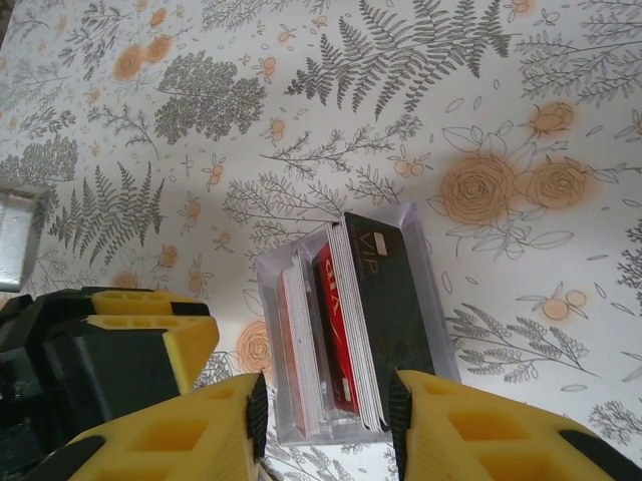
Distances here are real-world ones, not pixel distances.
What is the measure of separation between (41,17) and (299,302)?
549 millimetres

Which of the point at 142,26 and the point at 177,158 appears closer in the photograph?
the point at 177,158

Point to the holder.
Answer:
(413,219)

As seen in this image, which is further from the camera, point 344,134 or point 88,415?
point 344,134

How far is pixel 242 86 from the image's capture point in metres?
0.324

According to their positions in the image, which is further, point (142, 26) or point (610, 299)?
point (142, 26)

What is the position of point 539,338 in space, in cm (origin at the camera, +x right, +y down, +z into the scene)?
(11.2, 5.1, 20.1)

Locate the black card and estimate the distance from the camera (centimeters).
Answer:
(386, 291), 17.7 centimeters

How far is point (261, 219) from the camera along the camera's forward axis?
0.948 feet

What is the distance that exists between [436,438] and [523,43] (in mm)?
251

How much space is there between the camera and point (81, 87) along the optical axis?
0.423m

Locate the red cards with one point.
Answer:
[336,302]

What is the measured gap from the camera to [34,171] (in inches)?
16.92

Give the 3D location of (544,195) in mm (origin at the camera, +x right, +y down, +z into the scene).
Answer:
(121, -24, 214)

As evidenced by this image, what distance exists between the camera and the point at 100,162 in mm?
383

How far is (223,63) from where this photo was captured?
338mm

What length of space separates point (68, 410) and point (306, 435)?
0.107 m

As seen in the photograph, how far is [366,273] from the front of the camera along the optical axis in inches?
6.64

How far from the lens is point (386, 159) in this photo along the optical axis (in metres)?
0.257

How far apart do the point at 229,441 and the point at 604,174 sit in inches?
8.88
